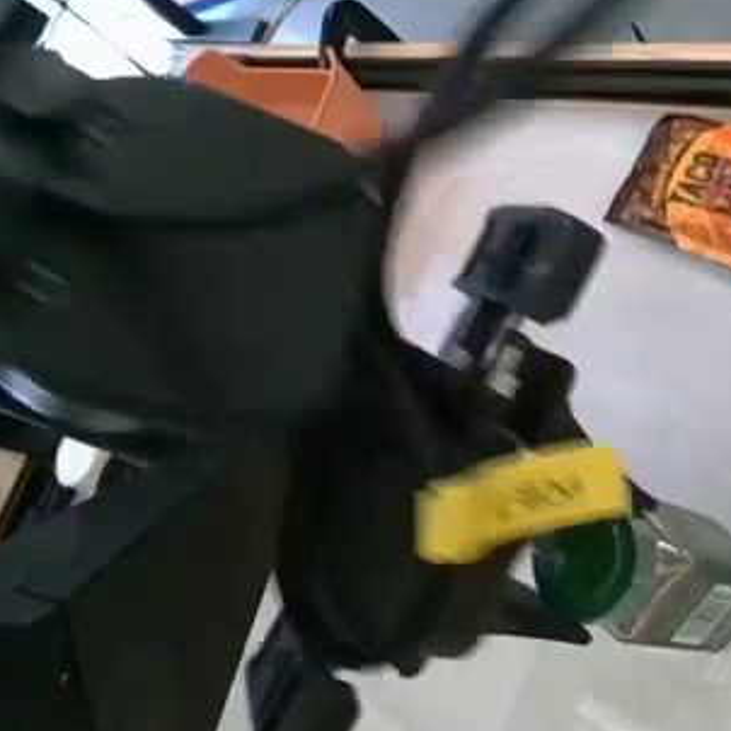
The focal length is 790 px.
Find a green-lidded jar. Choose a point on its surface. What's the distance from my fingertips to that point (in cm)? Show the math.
Where the fingertips would meet: at (548, 437), depth ≈ 10.9 cm
Green-lidded jar: at (654, 577), depth ≈ 27.0 cm
Forward = object depth - fingertip depth = 27.0 - 10.9 = 16.1 cm
Right of the fingertips ≈ 5.3 cm
Down from the fingertips ≈ 7.6 cm
Straight-line distance = √(forward² + right² + down²) = √(16.1² + 5.3² + 7.6²) = 18.6 cm
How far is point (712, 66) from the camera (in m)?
0.464
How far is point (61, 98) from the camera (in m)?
0.137
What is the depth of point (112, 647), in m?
0.065
